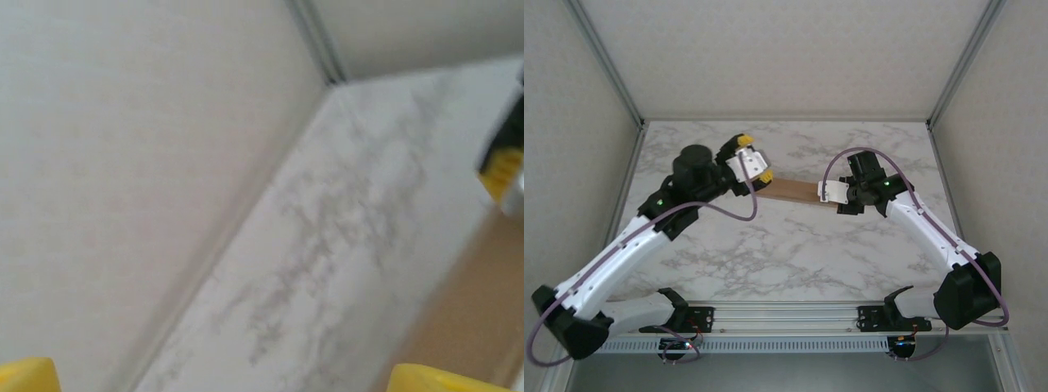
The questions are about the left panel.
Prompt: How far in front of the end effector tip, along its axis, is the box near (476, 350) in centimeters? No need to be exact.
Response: 8 centimeters ahead.

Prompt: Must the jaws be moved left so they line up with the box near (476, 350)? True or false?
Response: False.

